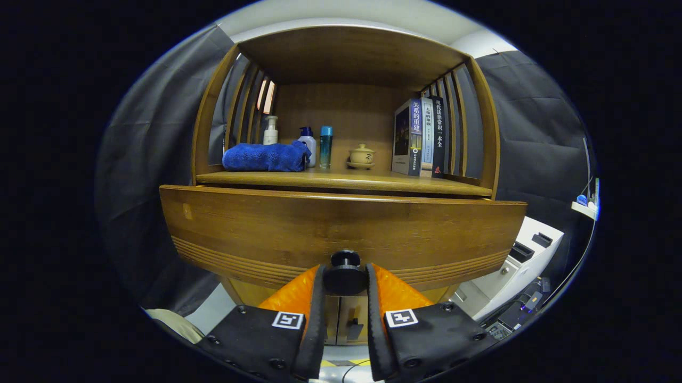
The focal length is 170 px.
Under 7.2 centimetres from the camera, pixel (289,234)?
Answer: no
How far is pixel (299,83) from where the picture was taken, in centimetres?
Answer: 48.8 centimetres
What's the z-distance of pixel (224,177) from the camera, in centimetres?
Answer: 23.0 centimetres
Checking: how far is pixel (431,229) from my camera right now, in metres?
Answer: 0.153 metres
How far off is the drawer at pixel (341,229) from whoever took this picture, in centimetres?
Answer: 15.2 centimetres
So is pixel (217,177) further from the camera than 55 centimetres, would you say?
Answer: no
